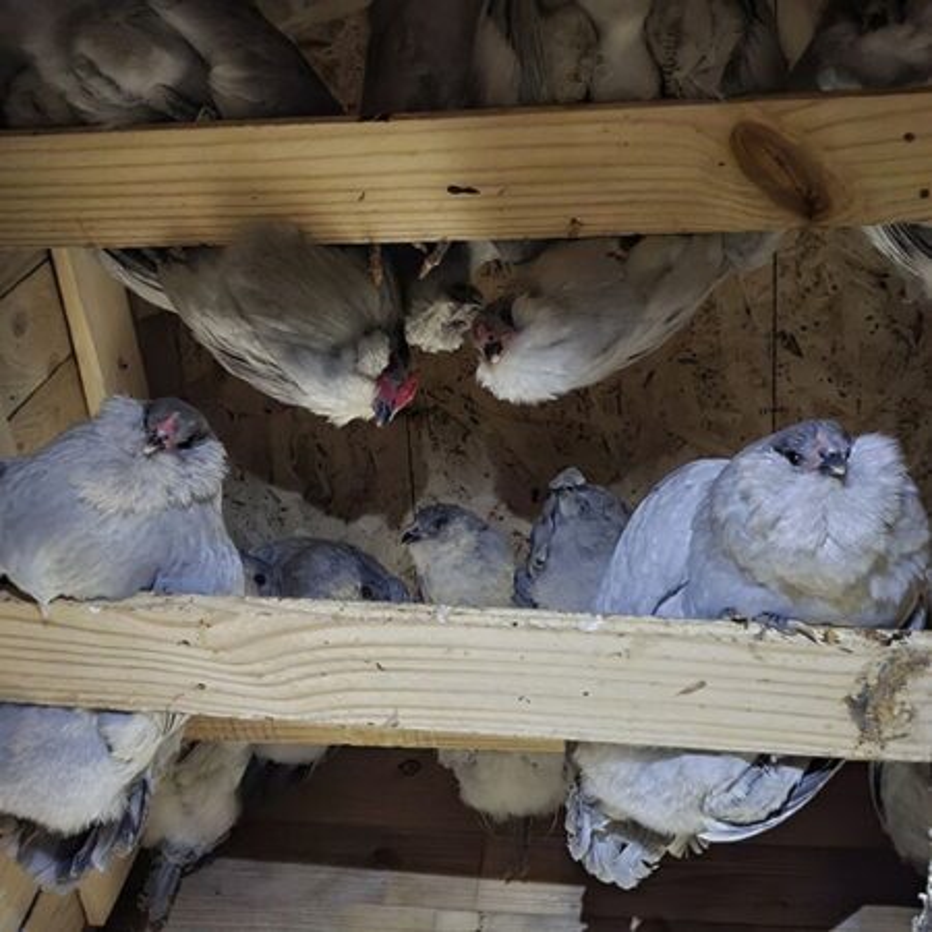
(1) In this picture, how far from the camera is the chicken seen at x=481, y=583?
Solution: 181.5 cm.
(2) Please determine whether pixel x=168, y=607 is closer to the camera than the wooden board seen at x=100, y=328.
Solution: Yes.
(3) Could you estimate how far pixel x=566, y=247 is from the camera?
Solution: 153.5 cm.
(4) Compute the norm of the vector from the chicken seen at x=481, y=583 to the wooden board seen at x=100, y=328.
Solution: 40.1 cm.
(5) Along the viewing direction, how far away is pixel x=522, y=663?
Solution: 137.1 cm.
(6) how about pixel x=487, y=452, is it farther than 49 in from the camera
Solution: Yes.
